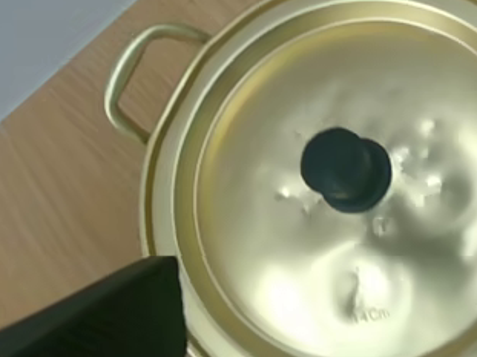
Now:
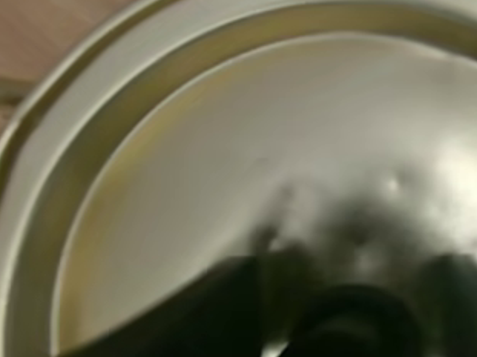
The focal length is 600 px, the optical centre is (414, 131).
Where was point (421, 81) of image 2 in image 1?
[415, 49]
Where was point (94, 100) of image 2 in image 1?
[243, 44]
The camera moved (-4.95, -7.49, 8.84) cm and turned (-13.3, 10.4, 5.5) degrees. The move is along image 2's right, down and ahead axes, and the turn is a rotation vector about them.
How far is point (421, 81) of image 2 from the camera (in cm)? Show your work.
Same point in image 1: (415, 49)
Lens distortion: small
Without the rotation = (415, 49) rotated by (13.3, -10.4, -5.5) degrees = (285, -98)
Disparity in y = -98 - 81 = -179 px
Pixels from centre = -98 - 131 = -229 px
Depth = (focal length * move down - pixels from centre * move ahead) / disparity = (600 * (-7.49) - (-229) * 8.84) / (-179) = (-4494 - (-2024.36)) / (-179) = -2469.64 / (-179) = 13.8 cm
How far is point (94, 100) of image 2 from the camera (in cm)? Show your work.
Same point in image 1: (243, 44)
Lens distortion: small
Without the rotation = (243, 44) rotated by (13.3, -10.4, -5.5) degrees = (85, -94)
Disparity in y = -94 - 100 = -194 px
Pixels from centre = -94 - 131 = -225 px
Depth = (focal length * move down - pixels from centre * move ahead) / disparity = (600 * (-7.49) - (-225) * 8.84) / (-194) = (-4494 - (-1989)) / (-194) = -2505 / (-194) = 12.9 cm
